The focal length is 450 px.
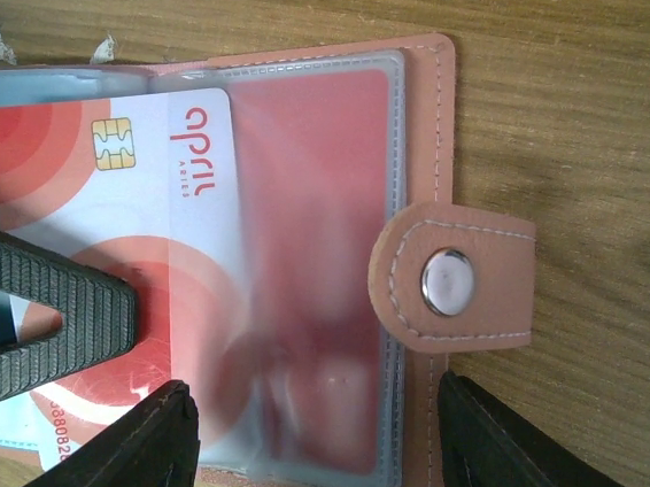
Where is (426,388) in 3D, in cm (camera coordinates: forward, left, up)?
(9.5, -2.1, -3.1)

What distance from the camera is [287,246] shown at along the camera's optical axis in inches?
3.89

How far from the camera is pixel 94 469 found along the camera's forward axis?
2.33 inches

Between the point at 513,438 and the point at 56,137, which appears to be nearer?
the point at 513,438

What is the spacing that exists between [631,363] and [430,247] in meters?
0.05

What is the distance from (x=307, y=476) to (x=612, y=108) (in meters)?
0.10

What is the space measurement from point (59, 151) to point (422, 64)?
82 millimetres

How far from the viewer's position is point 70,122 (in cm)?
9.8

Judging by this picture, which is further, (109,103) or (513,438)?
(109,103)

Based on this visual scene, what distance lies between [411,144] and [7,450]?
12.6 cm

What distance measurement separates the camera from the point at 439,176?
95mm

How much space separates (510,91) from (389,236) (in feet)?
0.16

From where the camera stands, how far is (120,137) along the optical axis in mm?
100

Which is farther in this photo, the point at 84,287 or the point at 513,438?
the point at 84,287

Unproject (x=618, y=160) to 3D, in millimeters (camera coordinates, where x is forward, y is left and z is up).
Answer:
(90, -58, 16)

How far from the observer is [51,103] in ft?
0.32

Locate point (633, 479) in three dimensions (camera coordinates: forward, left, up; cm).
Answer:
(8.8, -6.1, -4.7)

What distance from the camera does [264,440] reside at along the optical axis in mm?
99

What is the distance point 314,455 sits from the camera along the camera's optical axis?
0.10 metres

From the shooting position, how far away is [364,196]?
0.10 meters

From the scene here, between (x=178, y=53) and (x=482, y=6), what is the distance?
74mm
